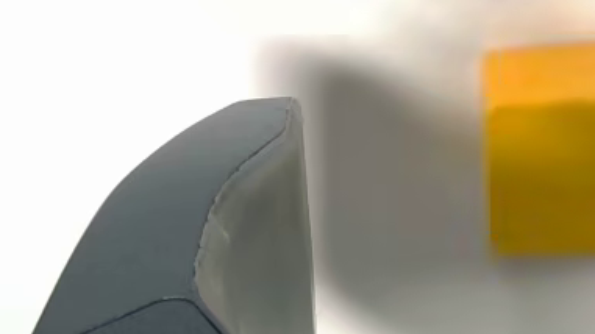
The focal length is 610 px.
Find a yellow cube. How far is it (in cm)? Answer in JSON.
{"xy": [587, 119], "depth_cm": 12.8}
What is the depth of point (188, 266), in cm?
7.9
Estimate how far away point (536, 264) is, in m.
0.19
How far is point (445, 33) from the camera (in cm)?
16.5
